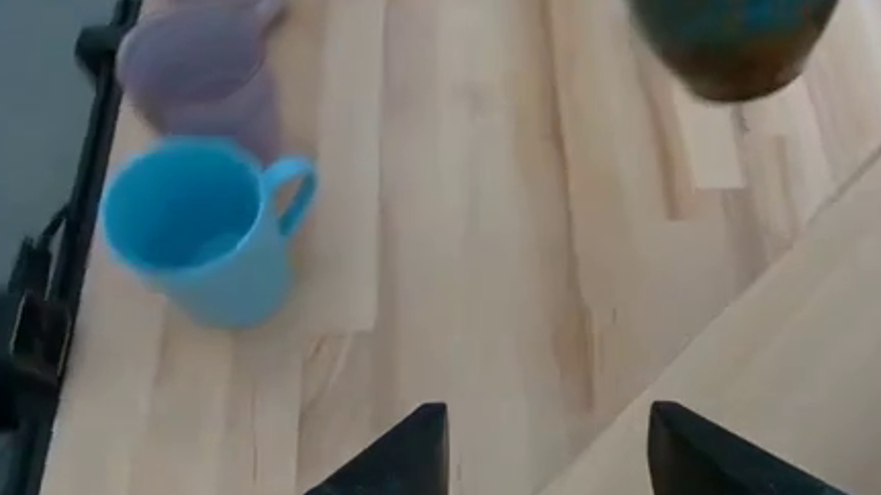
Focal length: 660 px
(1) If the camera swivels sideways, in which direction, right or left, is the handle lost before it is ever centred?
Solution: right
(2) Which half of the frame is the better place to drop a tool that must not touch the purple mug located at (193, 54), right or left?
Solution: right
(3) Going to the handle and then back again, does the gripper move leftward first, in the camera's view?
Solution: yes
